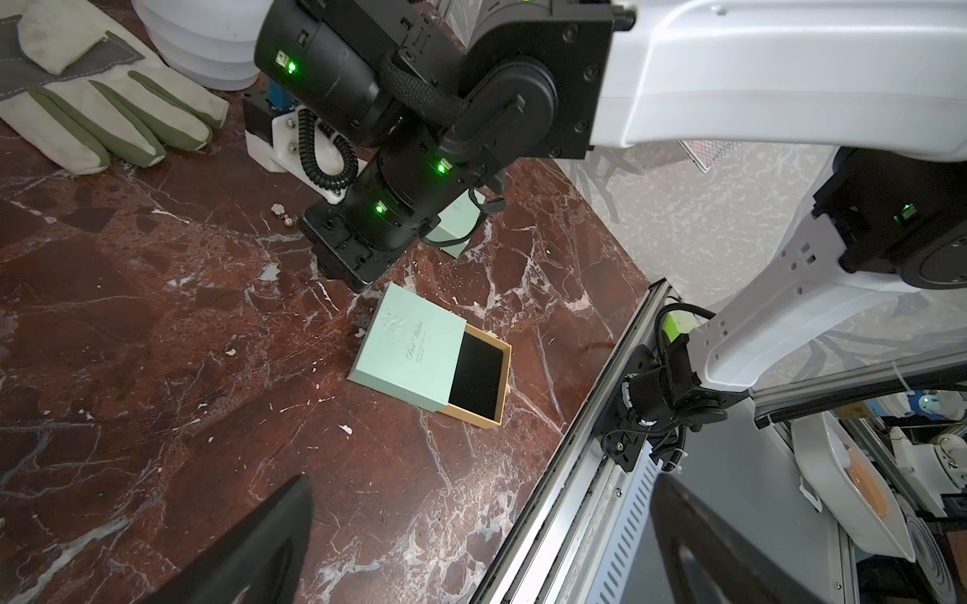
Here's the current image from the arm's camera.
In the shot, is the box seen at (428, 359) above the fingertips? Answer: yes
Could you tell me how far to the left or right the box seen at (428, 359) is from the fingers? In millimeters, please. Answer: left by 52
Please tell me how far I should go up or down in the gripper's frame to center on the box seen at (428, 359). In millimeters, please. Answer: down by 111
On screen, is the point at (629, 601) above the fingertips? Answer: no
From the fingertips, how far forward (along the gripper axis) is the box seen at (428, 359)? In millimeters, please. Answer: 211
